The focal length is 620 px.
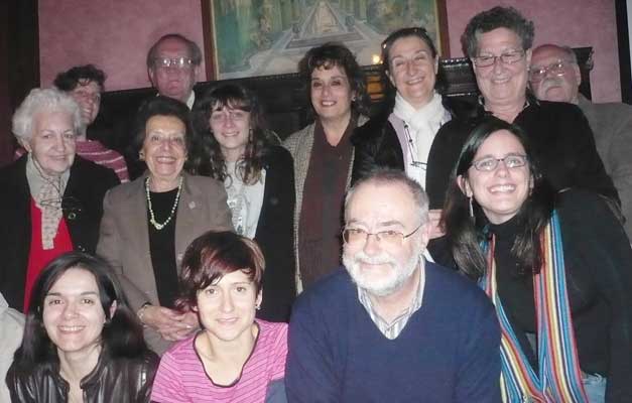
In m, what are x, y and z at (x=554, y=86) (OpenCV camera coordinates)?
(1.34, -0.65, 3.49)

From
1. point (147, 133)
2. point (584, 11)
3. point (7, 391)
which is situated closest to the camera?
point (7, 391)

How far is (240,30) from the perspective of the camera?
5.30 m

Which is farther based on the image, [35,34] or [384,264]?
[35,34]

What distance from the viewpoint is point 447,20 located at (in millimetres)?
4984

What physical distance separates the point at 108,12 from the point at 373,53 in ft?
8.13

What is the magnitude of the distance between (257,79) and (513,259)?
335cm

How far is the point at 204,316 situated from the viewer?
2.13 m

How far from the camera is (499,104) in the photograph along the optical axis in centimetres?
280

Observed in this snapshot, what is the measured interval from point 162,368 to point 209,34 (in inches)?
151

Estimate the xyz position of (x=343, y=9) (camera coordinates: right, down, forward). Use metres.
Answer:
(0.22, -1.57, 5.08)

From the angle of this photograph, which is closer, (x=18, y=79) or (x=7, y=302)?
(x=7, y=302)

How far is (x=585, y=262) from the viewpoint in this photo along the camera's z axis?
2.13 meters

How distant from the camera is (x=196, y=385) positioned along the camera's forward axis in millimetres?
2094

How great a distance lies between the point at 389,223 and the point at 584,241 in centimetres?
70

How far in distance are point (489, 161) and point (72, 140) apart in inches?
79.7

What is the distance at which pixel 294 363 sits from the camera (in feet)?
6.68

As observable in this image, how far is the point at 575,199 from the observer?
2.16m

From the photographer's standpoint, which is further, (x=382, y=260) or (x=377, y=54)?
(x=377, y=54)

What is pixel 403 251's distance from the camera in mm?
1939

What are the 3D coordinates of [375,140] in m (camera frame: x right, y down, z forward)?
(0.29, -0.29, 2.97)

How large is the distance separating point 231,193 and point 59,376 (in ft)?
3.83

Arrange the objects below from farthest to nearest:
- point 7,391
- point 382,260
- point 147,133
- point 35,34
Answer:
point 35,34, point 147,133, point 7,391, point 382,260
